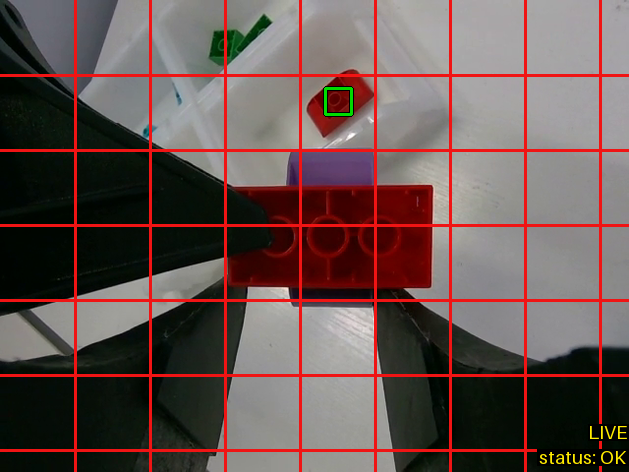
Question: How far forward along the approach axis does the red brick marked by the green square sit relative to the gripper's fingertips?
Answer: 23.9 centimetres

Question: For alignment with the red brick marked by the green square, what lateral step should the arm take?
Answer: Right by 1.8 centimetres

